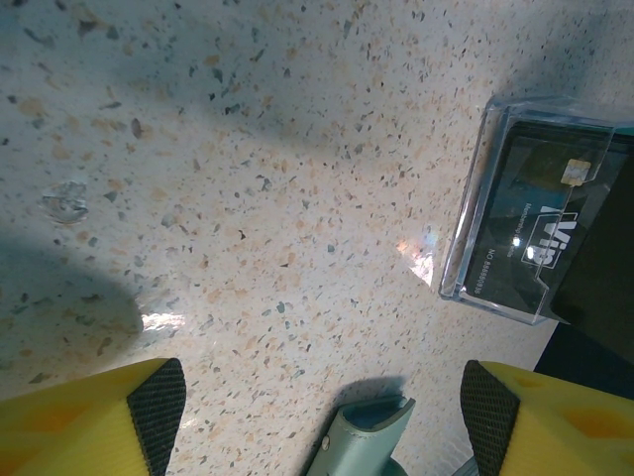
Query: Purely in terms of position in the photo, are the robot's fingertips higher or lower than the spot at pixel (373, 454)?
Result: higher
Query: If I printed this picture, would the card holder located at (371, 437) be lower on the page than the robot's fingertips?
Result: yes
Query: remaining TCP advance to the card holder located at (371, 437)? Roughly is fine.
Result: 2 in
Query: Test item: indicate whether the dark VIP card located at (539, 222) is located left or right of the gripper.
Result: right
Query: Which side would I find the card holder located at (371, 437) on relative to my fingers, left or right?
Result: right
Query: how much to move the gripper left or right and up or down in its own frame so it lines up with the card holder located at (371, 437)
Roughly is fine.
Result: right: 1 in, then down: 4 in
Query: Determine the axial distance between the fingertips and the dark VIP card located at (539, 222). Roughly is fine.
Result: 4 in
